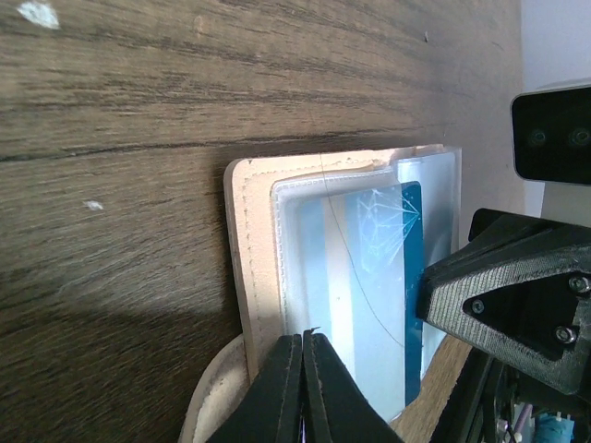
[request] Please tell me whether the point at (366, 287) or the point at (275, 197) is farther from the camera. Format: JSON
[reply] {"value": "point at (366, 287)"}
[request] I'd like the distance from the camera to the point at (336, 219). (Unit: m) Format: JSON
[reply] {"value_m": 0.102}
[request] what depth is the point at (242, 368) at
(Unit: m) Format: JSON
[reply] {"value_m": 0.087}
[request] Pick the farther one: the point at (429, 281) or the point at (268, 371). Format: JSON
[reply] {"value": "point at (429, 281)"}
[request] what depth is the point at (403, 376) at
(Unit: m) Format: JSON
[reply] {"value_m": 0.133}
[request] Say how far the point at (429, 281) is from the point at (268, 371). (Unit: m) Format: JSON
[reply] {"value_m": 0.081}
